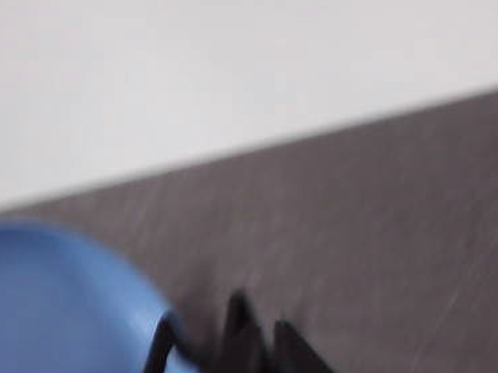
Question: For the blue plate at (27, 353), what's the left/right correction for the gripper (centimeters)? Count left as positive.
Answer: 14.3

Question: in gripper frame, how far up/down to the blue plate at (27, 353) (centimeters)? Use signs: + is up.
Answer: -14.7

